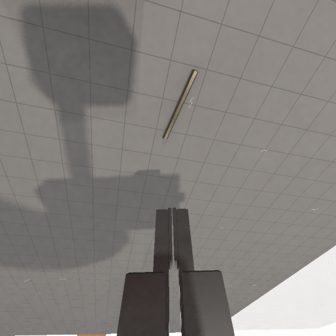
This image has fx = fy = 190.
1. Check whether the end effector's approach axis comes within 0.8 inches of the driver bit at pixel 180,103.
No.
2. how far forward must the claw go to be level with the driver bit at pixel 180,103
Around 0.056 metres to go.
